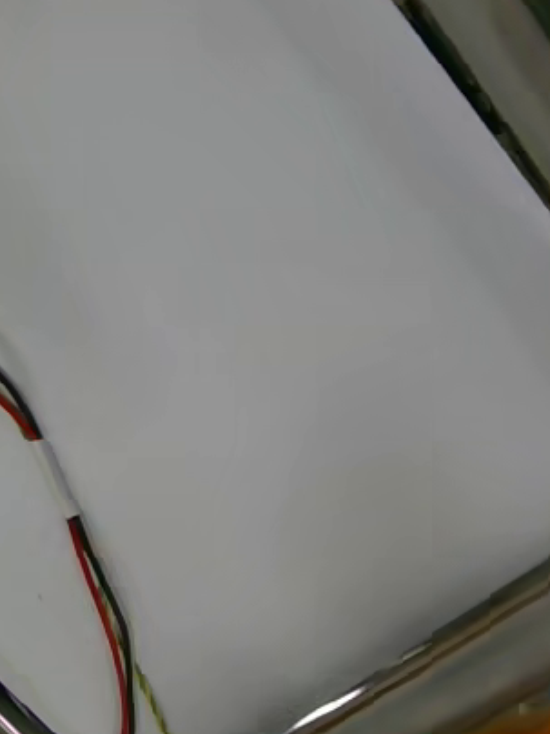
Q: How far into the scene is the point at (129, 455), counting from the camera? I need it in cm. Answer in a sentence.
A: Looking through the camera, the point at (129, 455) is about 19.8 centimeters away.
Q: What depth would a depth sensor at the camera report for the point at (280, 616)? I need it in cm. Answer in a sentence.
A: From the lens, the point at (280, 616) is about 20.6 centimeters away.
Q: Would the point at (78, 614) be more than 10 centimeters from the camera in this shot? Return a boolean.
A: true
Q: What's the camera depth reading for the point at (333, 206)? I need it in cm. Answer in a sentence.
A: The point at (333, 206) lies at roughly 18.0 centimeters from the camera.
